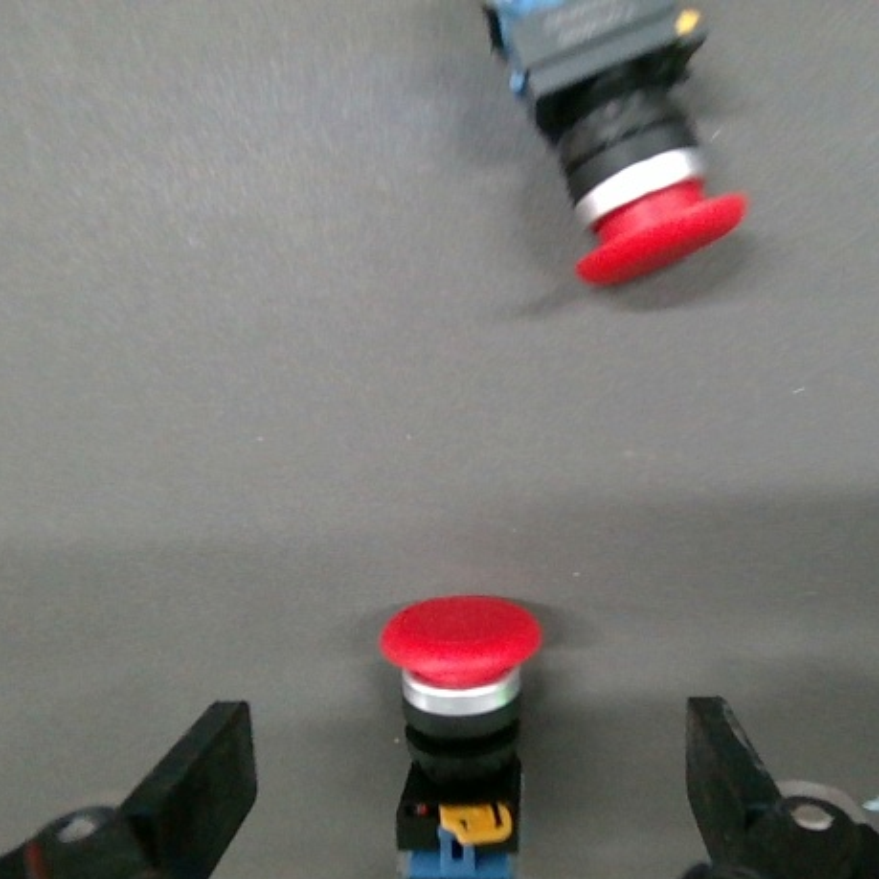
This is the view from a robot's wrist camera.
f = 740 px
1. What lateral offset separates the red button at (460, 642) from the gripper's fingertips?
Left by 0.4 centimeters
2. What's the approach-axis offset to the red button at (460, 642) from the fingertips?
1.3 centimeters
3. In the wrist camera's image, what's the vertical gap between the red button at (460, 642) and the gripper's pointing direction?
Up by 2.0 centimeters
